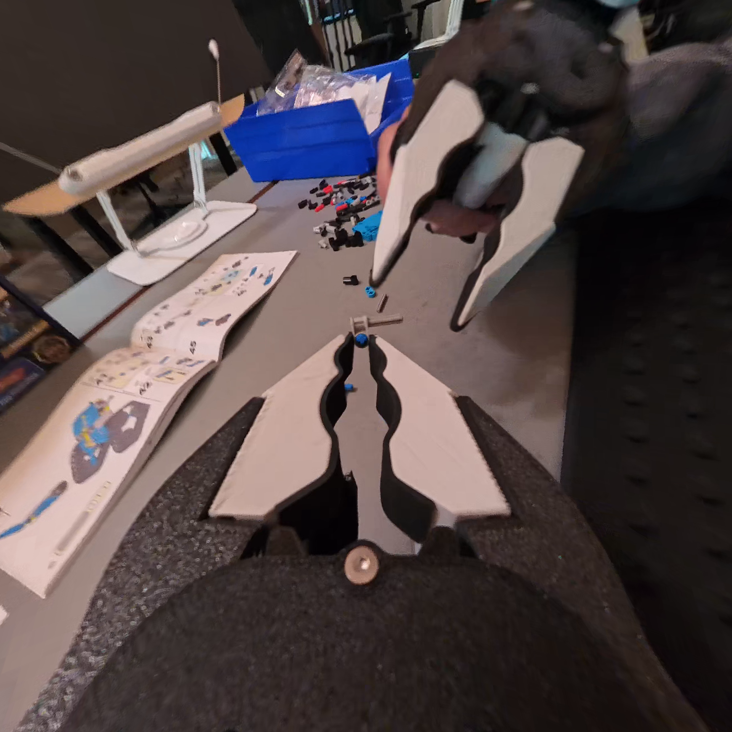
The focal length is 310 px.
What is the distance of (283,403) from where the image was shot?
0.092m

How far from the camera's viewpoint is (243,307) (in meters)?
0.321

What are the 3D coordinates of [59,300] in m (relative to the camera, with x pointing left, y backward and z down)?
(0.462, -0.463, -0.098)

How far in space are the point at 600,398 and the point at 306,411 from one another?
169mm

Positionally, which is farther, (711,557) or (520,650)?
(711,557)

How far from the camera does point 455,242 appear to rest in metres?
0.332

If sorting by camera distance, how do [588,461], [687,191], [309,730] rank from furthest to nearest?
[687,191]
[588,461]
[309,730]

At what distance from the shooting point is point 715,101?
200mm

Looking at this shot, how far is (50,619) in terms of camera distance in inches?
7.09

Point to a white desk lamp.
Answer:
(166, 166)

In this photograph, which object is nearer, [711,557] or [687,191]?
[711,557]

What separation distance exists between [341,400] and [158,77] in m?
0.503

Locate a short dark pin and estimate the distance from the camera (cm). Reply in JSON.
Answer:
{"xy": [382, 302], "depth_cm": 28.9}

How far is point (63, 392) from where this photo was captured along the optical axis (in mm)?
318

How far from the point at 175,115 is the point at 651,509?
57.7cm

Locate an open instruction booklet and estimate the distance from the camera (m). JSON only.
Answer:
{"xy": [130, 376], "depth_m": 0.281}

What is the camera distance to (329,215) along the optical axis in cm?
44.1

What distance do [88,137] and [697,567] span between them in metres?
0.579

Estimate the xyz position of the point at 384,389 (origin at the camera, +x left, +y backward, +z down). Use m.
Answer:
(-0.006, -0.105, 0.008)

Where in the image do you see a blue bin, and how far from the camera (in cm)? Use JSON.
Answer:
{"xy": [301, 138], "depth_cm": 50.0}

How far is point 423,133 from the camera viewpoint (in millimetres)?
142

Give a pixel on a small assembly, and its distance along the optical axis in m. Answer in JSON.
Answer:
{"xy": [366, 325], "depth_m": 0.141}
